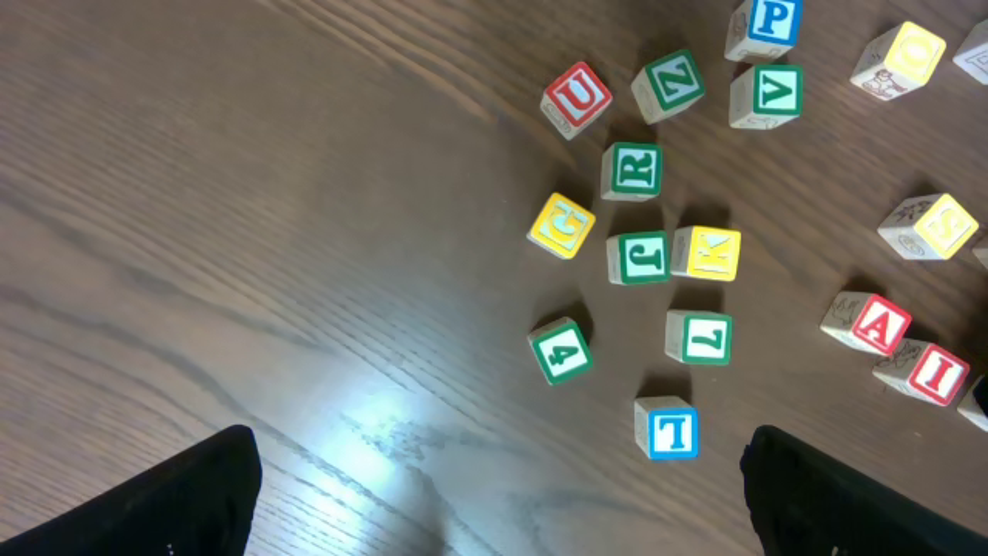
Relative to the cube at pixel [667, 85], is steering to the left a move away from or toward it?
away from
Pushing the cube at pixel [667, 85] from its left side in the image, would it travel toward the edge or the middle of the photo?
the edge
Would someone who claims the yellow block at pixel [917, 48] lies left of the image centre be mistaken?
yes
